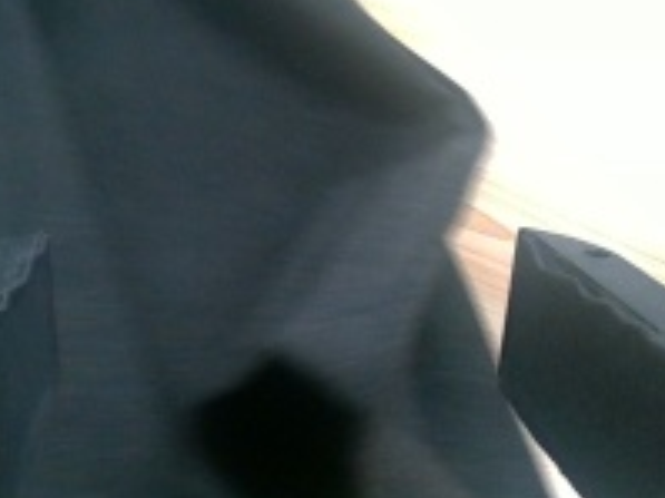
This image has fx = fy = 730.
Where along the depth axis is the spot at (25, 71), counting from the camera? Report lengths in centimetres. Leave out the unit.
22.1
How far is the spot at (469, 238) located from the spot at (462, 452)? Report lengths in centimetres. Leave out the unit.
6.1
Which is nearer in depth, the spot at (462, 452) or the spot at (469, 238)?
spot at (462, 452)
